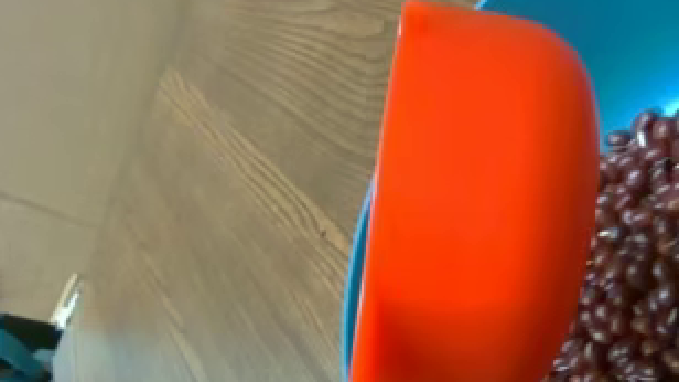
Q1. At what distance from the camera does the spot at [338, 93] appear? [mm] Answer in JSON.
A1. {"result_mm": 492}

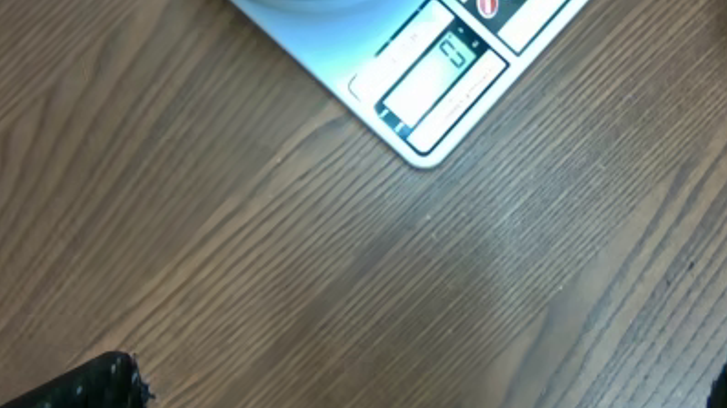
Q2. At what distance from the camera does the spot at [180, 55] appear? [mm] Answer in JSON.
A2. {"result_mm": 345}

